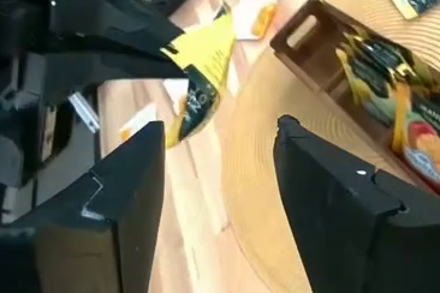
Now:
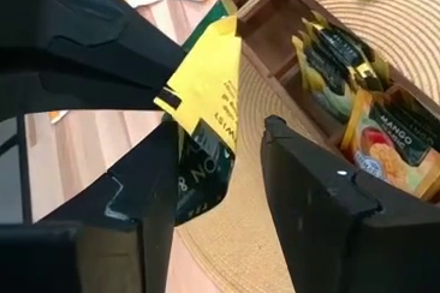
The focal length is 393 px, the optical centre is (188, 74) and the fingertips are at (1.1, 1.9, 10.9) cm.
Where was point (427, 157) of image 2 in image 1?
out of view
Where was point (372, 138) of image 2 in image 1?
[417, 131]
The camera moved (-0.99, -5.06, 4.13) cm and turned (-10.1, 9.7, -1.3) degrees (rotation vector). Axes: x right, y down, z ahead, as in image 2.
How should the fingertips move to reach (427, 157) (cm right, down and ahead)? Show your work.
Match in image 1: out of view, so can't triangulate
Estimated depth ≈ 22.3 cm
Right of the camera ≈ 13.7 cm
Down from the camera ≈ 4.8 cm
From the fingertips = (right, down, depth) - fingertips = (13.7, 4.8, 22.3) - (1.1, 1.9, 10.9) = (12.6, 2.9, 11.4) cm
Would the fingertips close on that exact spot? no
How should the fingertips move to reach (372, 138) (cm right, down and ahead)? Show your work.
Match in image 1: (417, 131)
Lens distortion: small
Without the rotation = (417, 131) rotated by (10.1, -9.7, 1.3) degrees = (333, 64)
Parallax in y = 64 - 138 = -74 px
Pixels from centre = 64 - 74 = -10 px
Depth = (focal length · move down - pixels from centre · move ahead) / parallax = (393 · (-5.06) - (-10) · 4.13) / (-74) = (-1988.58 - (-41.3)) / (-74) = -1947.28 / (-74) = 26.3 cm
Right of the camera = (x - centre x) · depth / focal length = (372 - 188) · 26.3 / 393 = 12.3 cm
Down from the camera = (y - centre y) · depth / focal length = (138 - 74) · 26.3 / 393 = 4.3 cm
From the fingertips = (right, down, depth) - fingertips = (12.3, 4.3, 26.3) - (1.1, 1.9, 10.9) = (11.2, 2.4, 15.4) cm
Would the fingertips close on that exact spot? no
